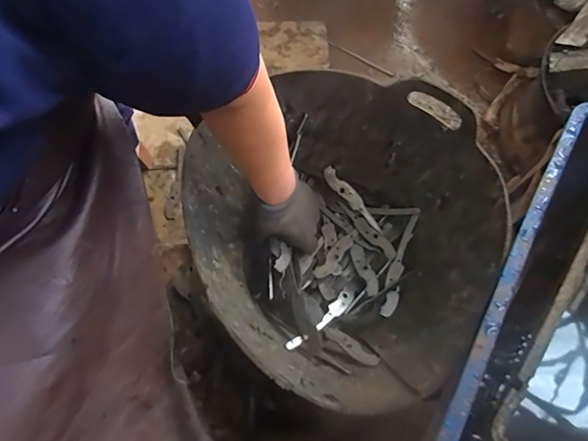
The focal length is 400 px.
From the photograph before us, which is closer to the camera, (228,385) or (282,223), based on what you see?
(282,223)

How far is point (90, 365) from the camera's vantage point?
0.333m

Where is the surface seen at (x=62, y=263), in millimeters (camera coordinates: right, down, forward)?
(-176, 33, 306)

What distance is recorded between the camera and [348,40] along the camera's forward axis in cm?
104.5

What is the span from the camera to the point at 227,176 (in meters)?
0.574

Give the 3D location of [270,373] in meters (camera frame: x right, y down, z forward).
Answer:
(-0.023, 0.149, 0.389)

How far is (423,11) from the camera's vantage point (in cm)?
117.2

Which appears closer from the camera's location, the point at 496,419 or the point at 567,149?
the point at 496,419

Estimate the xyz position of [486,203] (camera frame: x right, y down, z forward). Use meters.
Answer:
(0.254, -0.022, 0.526)

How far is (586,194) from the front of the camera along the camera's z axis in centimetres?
59.6

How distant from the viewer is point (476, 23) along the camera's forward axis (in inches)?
43.42

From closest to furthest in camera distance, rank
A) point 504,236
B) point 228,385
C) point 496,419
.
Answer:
point 496,419 → point 504,236 → point 228,385

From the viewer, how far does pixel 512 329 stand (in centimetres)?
55.5

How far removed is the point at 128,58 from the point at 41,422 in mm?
271

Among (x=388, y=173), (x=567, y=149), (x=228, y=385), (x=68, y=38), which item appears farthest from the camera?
(x=228, y=385)

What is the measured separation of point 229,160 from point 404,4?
0.838 meters

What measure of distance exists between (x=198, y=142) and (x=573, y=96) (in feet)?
2.420

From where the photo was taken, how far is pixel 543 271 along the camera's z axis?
0.578 metres

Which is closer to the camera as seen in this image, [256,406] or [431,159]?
[431,159]

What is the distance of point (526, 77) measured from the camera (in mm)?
998

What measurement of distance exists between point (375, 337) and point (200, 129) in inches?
14.82

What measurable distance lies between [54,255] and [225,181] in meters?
0.291

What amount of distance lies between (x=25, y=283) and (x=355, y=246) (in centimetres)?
45.1
